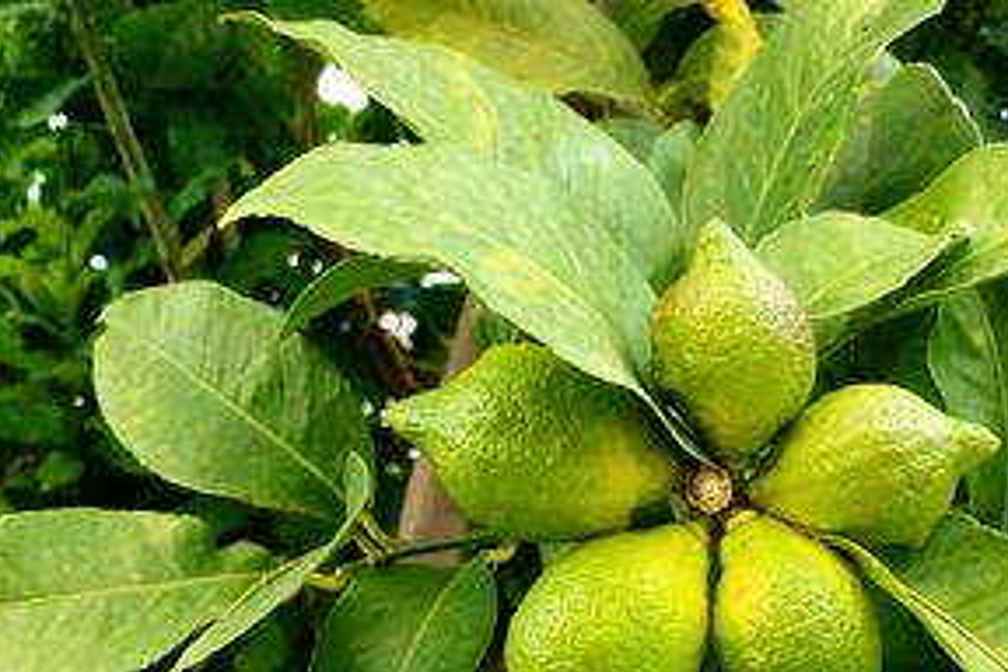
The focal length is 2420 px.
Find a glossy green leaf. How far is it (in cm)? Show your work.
Location: (505, 131)
Edges: (267, 22), (680, 236)
Apparent span = √((680 - 267)² + (236 - 22)²) = 465 px
True span ≈ 12.4 cm
Distance = focal length × true span / apparent span = 2420 × 12.4 / 465 = 64.5 cm
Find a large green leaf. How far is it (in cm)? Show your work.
Location: (477, 239)
Edges: (295, 162), (645, 316)
Apparent span = √((645 - 295)² + (316 - 162)²) = 382 px
True span ≈ 8.8 cm
Distance = focal length × true span / apparent span = 2420 × 8.8 / 382 = 55.7 cm
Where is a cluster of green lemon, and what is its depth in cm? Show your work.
Location: (729, 502)
Edges: (477, 523), (995, 446)
Apparent span = √((995 - 477)² + (523 - 446)²) = 524 px
True span ≈ 12.7 cm
Distance = focal length × true span / apparent span = 2420 × 12.7 / 524 = 58.7 cm
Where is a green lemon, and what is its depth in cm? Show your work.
Location: (540, 446)
Edges: (386, 407), (673, 481)
Apparent span = √((673 - 386)² + (481 - 407)²) = 296 px
True span ≈ 7.2 cm
Distance = focal length × true span / apparent span = 2420 × 7.2 / 296 = 58.9 cm
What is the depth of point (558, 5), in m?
0.910
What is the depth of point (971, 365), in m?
0.653
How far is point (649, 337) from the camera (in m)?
0.597
